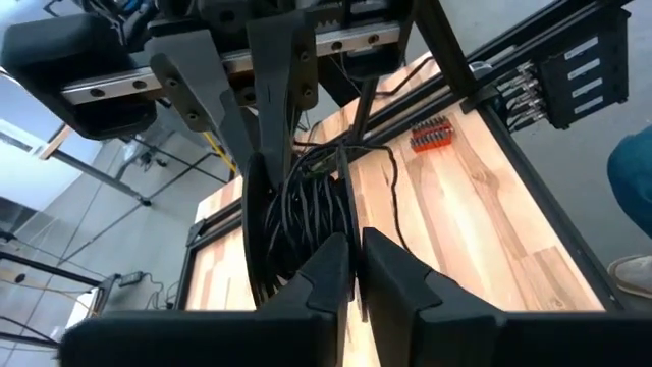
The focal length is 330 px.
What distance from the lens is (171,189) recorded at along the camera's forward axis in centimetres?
329.1

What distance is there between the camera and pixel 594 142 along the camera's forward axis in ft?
3.674

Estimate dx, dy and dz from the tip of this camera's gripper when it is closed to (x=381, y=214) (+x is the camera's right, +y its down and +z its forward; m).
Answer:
(0.077, 0.027, 0.438)

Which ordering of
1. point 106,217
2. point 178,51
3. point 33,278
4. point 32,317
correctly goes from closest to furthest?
point 178,51 < point 33,278 < point 32,317 < point 106,217

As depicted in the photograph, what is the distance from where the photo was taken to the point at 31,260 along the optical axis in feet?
7.992

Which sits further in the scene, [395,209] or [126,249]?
[126,249]

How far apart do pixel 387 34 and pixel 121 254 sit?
12.206 feet

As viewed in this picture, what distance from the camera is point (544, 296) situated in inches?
13.86

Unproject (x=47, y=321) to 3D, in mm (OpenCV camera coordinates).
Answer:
(-2518, 1207, 2921)

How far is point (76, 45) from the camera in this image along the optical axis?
134mm

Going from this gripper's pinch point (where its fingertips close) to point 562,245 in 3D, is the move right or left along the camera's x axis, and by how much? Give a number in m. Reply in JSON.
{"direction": "right", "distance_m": 0.253}

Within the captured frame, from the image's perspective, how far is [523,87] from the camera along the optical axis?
0.572 metres

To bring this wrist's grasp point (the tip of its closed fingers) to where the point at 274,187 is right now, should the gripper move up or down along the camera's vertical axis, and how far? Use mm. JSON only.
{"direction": "up", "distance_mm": 19}

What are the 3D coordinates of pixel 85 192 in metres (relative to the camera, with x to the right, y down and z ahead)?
(-3.842, 0.087, 5.150)

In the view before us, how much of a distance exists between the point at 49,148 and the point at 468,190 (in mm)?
3477

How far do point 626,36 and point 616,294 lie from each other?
40.8 centimetres

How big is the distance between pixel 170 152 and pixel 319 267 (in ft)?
13.735

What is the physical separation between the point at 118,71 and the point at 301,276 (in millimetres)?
145

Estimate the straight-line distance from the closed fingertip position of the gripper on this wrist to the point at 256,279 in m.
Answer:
0.038

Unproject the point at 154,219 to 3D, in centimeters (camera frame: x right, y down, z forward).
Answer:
(-167.4, 31.7, 315.2)

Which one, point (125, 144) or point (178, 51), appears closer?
point (178, 51)

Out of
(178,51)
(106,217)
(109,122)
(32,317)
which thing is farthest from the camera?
(106,217)

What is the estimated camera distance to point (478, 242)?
16.81 inches

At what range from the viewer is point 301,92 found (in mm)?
166

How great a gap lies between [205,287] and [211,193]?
2.105 metres

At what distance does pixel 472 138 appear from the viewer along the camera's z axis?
0.517m
